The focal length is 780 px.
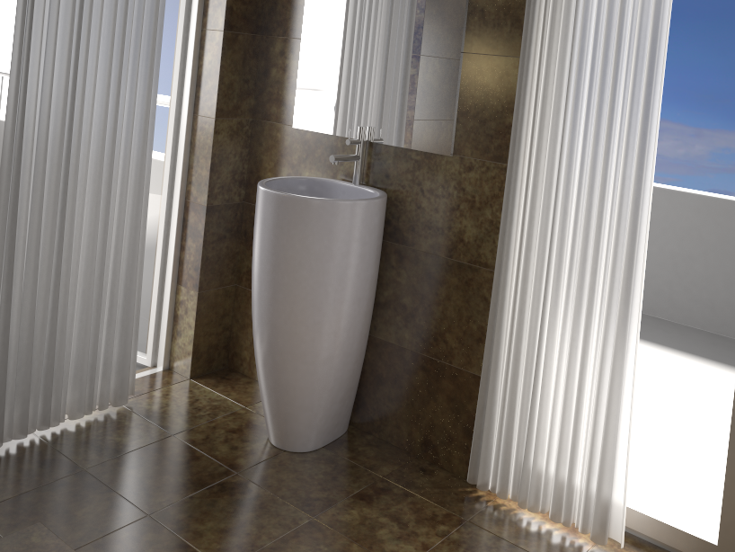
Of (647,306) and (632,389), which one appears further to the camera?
(647,306)

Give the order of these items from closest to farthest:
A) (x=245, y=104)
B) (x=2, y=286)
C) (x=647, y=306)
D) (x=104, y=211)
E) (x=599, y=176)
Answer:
(x=599, y=176) → (x=2, y=286) → (x=104, y=211) → (x=245, y=104) → (x=647, y=306)

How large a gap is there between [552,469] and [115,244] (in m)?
1.66

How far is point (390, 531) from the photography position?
2.53 meters

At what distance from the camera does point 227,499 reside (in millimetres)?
2615

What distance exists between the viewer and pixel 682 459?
3186 millimetres

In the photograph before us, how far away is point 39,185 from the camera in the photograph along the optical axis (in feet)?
8.44

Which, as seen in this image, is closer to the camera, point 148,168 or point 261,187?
point 261,187

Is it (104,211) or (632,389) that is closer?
(632,389)

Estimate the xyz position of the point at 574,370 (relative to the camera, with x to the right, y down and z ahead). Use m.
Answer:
(0.63, 0.28, 2.47)

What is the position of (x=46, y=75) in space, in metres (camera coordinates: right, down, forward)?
(-1.04, -0.64, 2.48)

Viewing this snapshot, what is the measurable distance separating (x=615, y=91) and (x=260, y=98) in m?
1.57

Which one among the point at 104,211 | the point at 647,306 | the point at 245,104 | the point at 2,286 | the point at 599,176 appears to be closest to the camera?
the point at 599,176

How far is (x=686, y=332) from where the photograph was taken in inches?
186

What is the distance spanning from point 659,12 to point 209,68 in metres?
1.80

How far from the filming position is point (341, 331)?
2735mm

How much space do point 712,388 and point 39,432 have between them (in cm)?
294

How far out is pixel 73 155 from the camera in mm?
2645

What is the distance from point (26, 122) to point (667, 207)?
3719 mm

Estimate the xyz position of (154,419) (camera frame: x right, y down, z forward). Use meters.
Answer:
(-0.76, 0.49, 3.05)

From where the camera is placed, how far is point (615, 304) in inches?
93.6

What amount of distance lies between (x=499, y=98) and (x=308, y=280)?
2.85ft

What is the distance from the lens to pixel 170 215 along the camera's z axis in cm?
333
